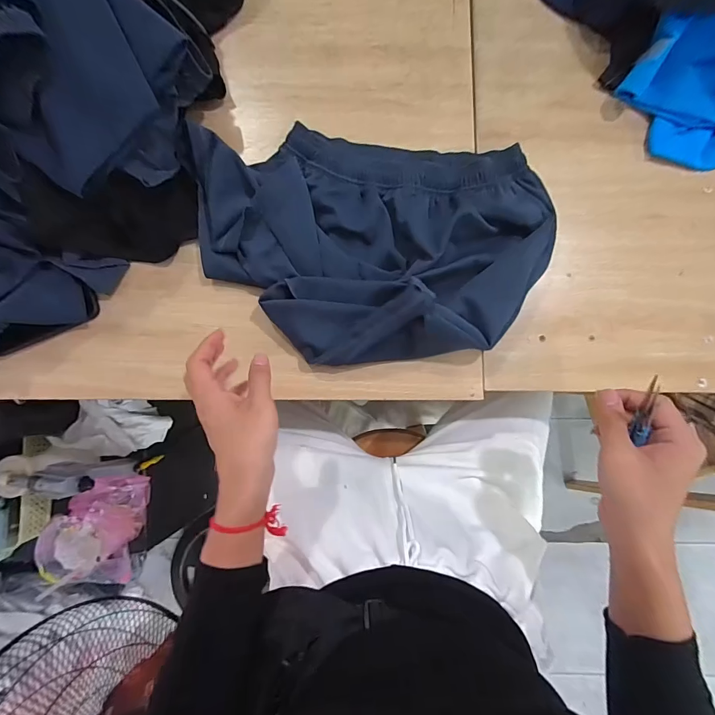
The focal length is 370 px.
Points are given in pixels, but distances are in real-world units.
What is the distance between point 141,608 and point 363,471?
0.544 m

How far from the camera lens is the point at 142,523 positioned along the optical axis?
82.0cm

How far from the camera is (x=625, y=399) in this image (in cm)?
37.2

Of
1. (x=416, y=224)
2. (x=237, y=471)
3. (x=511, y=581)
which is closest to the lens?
(x=237, y=471)

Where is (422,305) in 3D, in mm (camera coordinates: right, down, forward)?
(76, -61, 436)

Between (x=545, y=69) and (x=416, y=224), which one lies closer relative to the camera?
(x=416, y=224)

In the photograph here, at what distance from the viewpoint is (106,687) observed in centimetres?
62.1

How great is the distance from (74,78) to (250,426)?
42.3 cm

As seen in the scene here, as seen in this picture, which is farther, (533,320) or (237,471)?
(533,320)

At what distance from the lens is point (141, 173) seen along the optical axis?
0.468 metres

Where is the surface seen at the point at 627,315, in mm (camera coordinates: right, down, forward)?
(375, -58, 516)

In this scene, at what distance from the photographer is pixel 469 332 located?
0.472m

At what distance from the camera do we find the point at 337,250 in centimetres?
50.4

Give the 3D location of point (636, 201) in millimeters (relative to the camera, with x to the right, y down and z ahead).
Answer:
(397, -222, 529)

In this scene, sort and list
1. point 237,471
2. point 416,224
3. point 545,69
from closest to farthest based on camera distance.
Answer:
point 237,471
point 416,224
point 545,69

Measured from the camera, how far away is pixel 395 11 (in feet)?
1.871

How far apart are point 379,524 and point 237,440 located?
0.676ft

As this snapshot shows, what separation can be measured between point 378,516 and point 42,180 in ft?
1.848

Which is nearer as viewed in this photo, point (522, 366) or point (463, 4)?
point (522, 366)

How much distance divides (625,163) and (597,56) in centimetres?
17.9

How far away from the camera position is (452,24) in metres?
0.559

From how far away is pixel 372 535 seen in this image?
1.413ft

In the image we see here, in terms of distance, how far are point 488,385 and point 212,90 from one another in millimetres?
559
